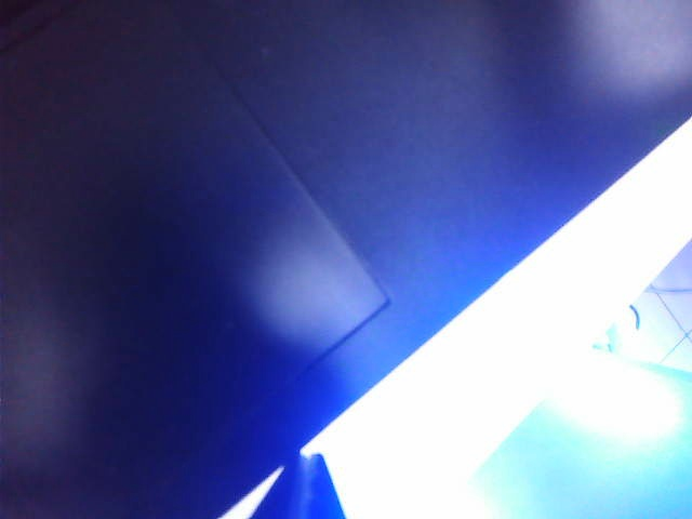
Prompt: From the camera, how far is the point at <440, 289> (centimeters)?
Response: Approx. 9.8 cm

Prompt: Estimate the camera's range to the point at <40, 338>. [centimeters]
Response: Approx. 8.2 cm

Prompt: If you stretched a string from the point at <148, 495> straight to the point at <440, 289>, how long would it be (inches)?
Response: Approx. 2.6 in

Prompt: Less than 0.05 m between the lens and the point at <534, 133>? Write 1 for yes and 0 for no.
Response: 0

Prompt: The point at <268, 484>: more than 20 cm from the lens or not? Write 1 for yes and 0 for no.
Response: 0

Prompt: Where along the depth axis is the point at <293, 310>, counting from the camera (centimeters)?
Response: Approx. 9.1 cm

